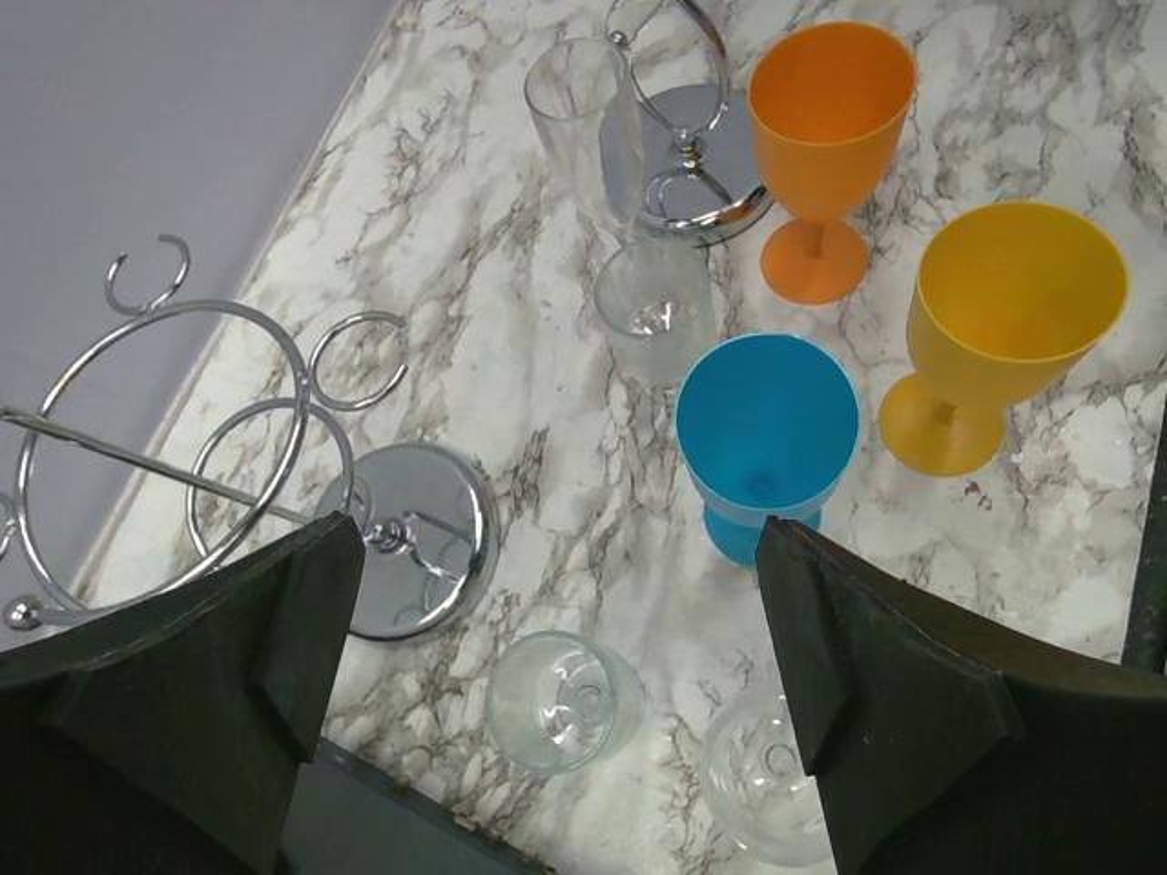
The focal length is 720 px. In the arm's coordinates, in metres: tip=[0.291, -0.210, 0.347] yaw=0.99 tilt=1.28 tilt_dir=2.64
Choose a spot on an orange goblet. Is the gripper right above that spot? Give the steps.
Orange goblet: at (832, 90)
Where the gripper would land: (707, 677)
Offset right in the image ≈ 0.105 m
Offset up in the image ≈ 0.310 m
Image right, in the arm's axes = (cos(yaw), sin(yaw)) = (cos(0.99), sin(0.99)) = (0.549, 0.836)
Image up, in the arm's axes = (-sin(yaw), cos(yaw)) = (-0.836, 0.549)
Move = offset right × image right + offset up × image up = 0.105 × (0.549, 0.836) + 0.310 × (-0.836, 0.549) = (-0.202, 0.258) m
Target = tip + move = (0.291, -0.210) + (-0.202, 0.258) = (0.089, 0.048) m
Distance to move = √((-0.202)² + 0.258²) = 0.328 m
Lined up (within 0.02 m)? 0.328 ≥ 0.02, so no
